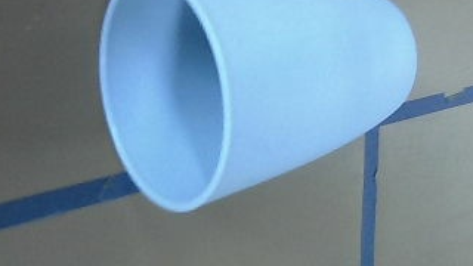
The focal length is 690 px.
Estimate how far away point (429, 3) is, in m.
0.357
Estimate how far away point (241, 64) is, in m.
0.208
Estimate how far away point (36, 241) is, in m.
0.258
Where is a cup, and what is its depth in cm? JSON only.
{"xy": [238, 76], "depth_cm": 20.7}
